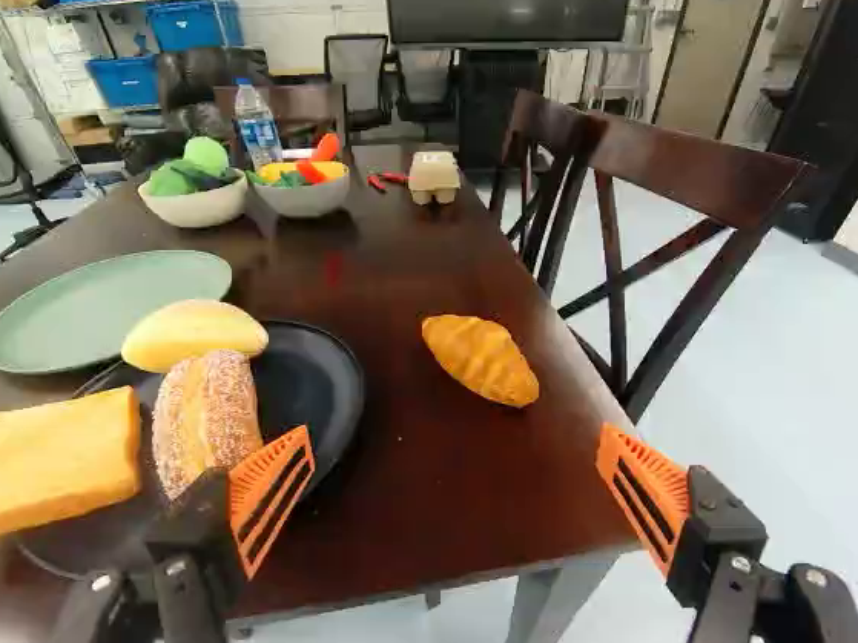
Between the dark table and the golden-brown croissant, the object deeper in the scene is the golden-brown croissant.
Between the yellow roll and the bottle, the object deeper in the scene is the bottle.
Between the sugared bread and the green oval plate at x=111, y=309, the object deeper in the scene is the green oval plate.
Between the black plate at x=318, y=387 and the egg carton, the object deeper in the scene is the egg carton.
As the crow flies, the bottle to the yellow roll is 22 inches.
